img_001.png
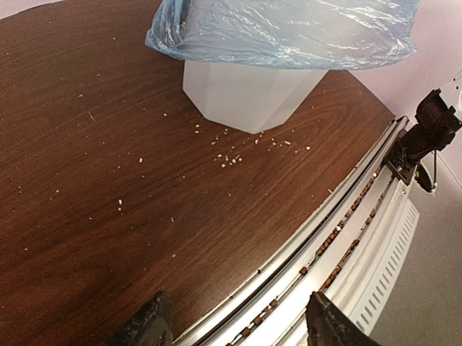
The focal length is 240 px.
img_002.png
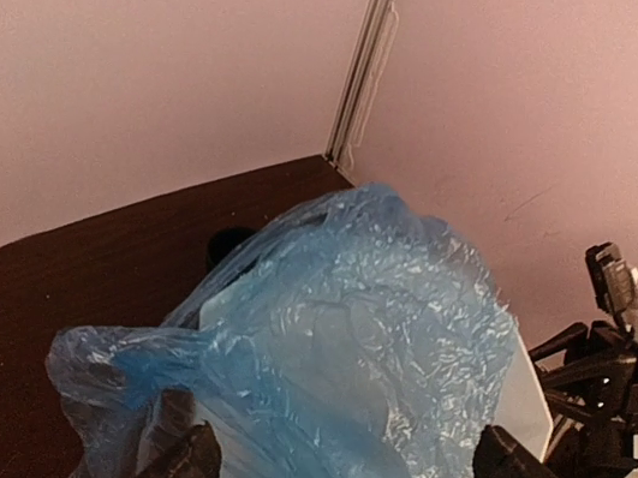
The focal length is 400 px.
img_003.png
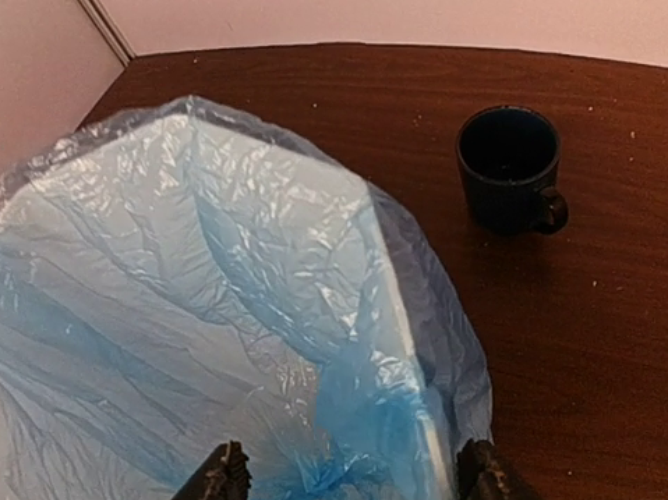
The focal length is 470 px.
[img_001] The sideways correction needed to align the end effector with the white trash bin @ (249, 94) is 1.0 cm right.
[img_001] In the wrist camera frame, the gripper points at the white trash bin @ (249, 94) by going up.
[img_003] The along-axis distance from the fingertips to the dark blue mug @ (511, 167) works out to 35.4 cm.
